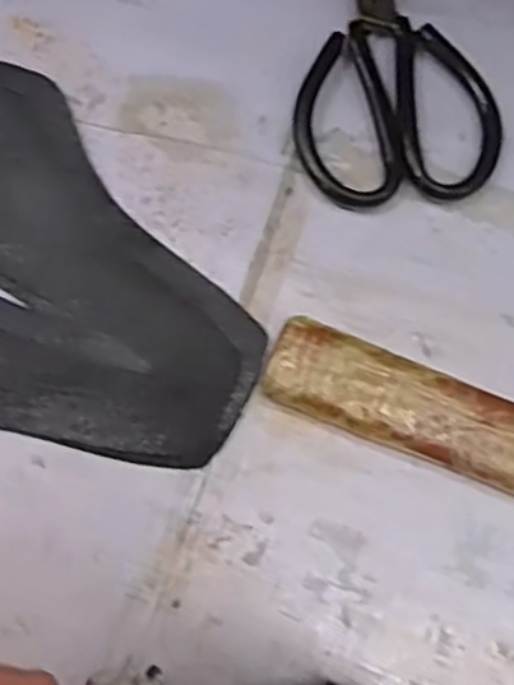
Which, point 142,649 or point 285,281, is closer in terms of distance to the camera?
point 142,649

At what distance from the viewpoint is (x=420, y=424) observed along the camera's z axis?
376 mm

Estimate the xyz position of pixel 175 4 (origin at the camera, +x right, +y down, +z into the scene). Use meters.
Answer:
(-0.044, -0.181, 0.445)

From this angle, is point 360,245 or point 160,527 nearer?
point 160,527

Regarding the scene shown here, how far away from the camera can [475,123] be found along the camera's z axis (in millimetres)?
429

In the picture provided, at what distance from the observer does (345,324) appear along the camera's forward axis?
401 millimetres

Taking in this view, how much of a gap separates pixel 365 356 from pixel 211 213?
0.344 feet

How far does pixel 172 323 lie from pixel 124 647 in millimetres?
144

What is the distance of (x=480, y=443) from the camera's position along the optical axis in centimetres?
37.6

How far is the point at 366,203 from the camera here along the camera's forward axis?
418 mm

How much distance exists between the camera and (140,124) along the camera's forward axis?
16.64 inches

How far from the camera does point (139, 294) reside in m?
0.392

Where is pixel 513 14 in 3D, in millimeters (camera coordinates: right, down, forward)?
(136, -175, 462)

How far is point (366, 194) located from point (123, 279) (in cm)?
12.6

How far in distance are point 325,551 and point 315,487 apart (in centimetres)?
2.8

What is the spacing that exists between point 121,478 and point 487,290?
195 millimetres

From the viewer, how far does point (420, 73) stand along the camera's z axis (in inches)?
17.07

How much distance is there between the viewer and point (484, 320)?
0.408 m

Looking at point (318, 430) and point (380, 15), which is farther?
point (380, 15)

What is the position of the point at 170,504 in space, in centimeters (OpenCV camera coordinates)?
(-3.9, 7.2, 37.3)
